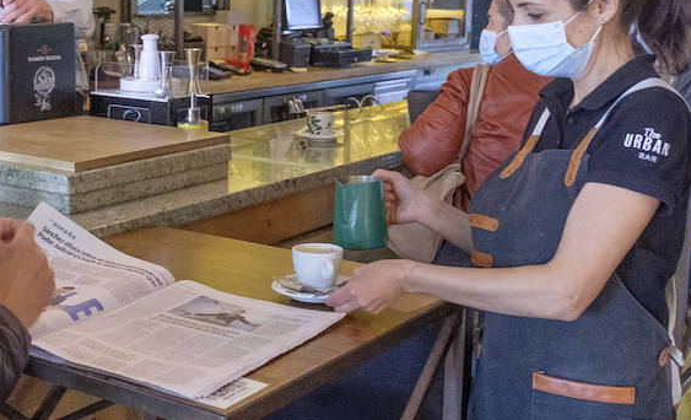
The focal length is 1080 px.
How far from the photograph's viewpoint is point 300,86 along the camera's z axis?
601cm

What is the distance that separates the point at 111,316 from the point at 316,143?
5.92ft

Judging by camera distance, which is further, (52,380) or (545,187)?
(545,187)

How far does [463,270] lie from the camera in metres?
1.75

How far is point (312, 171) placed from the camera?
2931 mm

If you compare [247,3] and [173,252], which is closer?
[173,252]

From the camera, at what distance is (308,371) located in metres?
1.49

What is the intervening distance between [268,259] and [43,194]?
1.88 feet

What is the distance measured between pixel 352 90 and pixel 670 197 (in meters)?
5.01

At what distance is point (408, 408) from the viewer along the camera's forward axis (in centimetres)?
186

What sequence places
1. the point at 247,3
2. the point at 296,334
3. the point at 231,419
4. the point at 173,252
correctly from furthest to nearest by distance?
the point at 247,3, the point at 173,252, the point at 296,334, the point at 231,419

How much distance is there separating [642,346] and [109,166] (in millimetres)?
1180

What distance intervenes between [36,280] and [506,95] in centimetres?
176

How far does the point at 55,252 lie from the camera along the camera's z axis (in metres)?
1.94

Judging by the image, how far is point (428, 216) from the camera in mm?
2225

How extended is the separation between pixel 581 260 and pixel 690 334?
182 centimetres

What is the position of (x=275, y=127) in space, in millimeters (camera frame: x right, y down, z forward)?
(-254, -300, 3863)

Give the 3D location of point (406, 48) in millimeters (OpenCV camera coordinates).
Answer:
(451, -1202, 7971)

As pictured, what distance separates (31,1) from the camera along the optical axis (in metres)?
3.32

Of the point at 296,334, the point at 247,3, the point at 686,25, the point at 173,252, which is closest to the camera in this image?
the point at 296,334

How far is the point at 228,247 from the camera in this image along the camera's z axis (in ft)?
7.09

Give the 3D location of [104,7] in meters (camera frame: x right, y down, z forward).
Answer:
(-1.26, -1.06, 5.50)

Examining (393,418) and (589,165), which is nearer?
(589,165)
